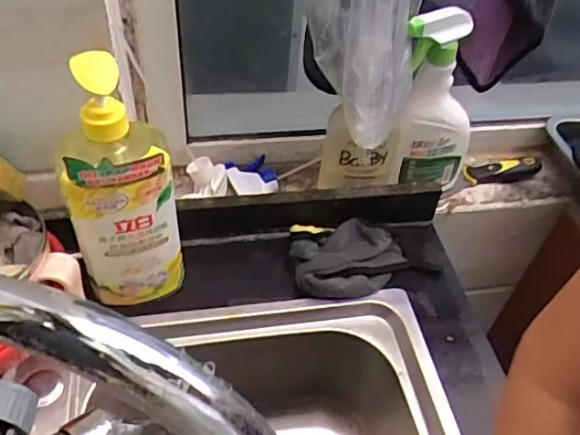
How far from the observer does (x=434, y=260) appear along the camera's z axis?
2.153ft

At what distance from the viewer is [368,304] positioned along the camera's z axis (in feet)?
1.97

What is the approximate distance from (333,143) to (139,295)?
284 mm

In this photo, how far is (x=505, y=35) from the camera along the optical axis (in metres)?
0.65

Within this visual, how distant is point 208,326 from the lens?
0.58m

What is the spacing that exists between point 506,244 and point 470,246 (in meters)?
0.06

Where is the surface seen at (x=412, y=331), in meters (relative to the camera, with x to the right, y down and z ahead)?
(0.130, 0.121, 0.594)

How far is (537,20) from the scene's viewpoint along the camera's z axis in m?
0.65

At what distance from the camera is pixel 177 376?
18.9 centimetres

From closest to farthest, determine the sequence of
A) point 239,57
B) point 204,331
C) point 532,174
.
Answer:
point 204,331 → point 532,174 → point 239,57

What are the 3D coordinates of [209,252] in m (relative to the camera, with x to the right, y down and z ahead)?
(-0.094, 0.041, 0.649)

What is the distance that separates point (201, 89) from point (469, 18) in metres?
0.63

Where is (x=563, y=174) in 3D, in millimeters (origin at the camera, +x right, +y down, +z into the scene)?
(387, -61, 790)

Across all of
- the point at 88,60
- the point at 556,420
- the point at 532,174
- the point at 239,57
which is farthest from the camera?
the point at 239,57

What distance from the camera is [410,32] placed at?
56.6 cm

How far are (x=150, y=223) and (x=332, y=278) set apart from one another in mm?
206

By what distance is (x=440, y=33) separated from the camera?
575 millimetres

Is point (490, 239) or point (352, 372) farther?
point (490, 239)

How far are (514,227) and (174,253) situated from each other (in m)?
0.49

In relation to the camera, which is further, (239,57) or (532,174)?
(239,57)

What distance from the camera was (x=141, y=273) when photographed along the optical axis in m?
0.56

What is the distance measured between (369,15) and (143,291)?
356mm

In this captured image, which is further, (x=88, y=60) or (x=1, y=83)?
(x=1, y=83)
